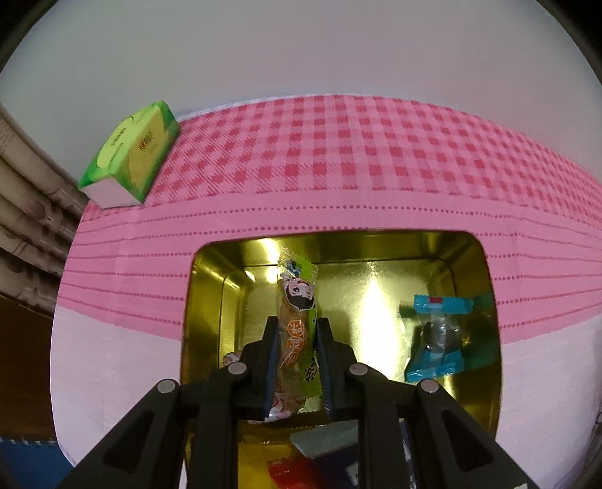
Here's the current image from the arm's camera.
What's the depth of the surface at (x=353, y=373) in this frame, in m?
I'd say 0.071 meters.
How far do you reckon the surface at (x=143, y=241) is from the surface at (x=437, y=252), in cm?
Around 26.6 centimeters, point to point.
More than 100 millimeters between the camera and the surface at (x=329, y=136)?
Yes.
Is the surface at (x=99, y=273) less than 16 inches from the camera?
Yes.
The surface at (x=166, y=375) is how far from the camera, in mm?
145 millimeters.
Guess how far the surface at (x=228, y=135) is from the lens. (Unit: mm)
Depth: 251 millimeters.
